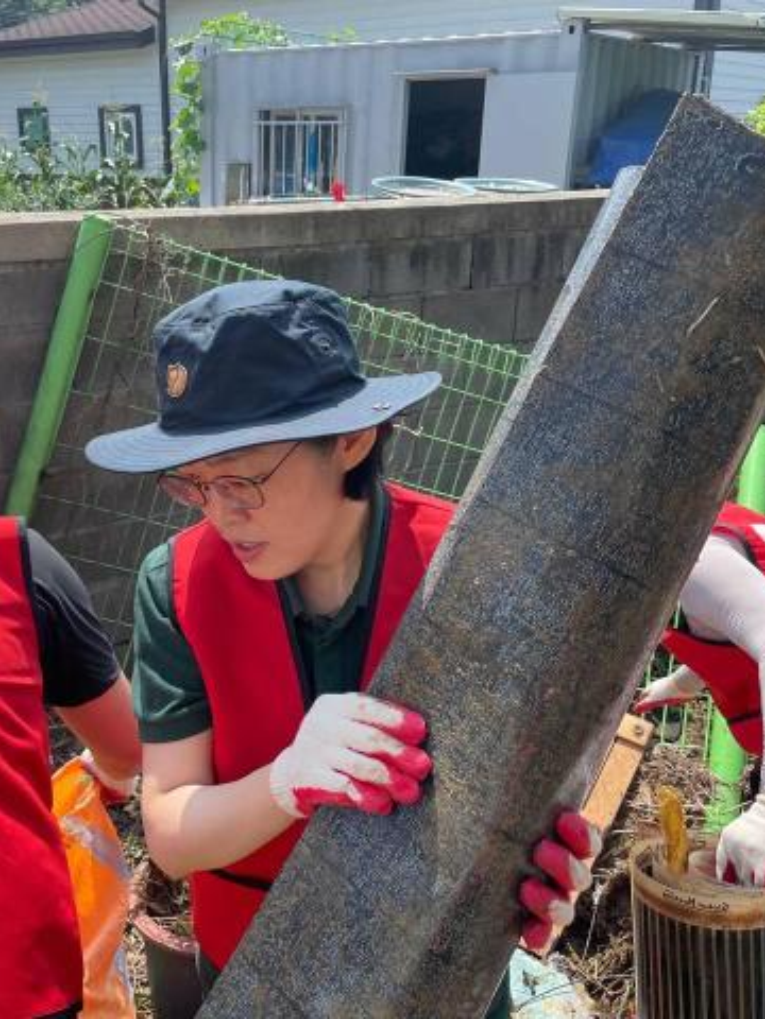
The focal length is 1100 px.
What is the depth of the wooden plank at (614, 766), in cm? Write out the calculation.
Edge pixels: (643, 718), (594, 826)
Physical size ≈ 37.1 cm
Size in pixels = √((643 - 594)² + (826 - 718)²) = 119 px
Distance from the camera = focal length · physical size / size in pixels = 1100 · 37.1 / 119 = 342.9 cm
